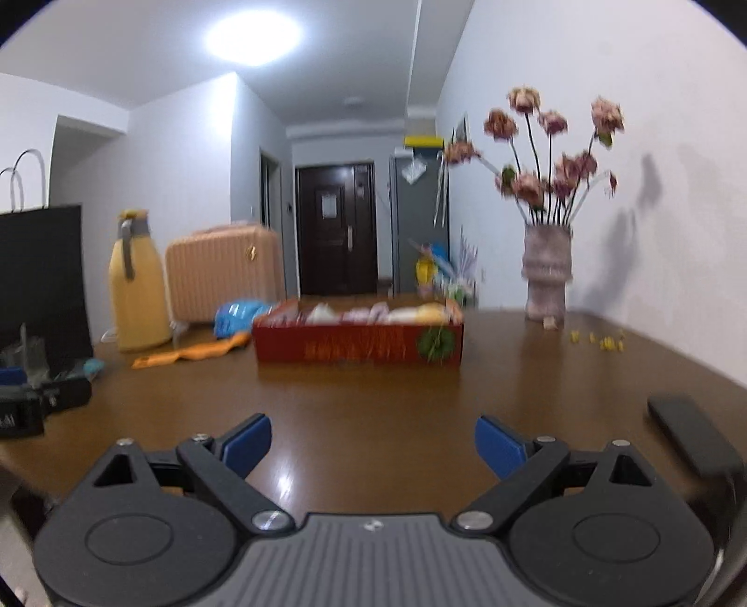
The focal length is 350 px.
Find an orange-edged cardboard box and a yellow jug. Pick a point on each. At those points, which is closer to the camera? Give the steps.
Orange-edged cardboard box: at (281, 340), depth: about 52.5 cm
Yellow jug: at (136, 271), depth: about 60.3 cm
Comparison: 52.5 < 60.3
Answer: orange-edged cardboard box
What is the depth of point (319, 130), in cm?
428.5
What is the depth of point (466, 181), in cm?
240.1
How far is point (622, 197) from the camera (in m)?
0.662
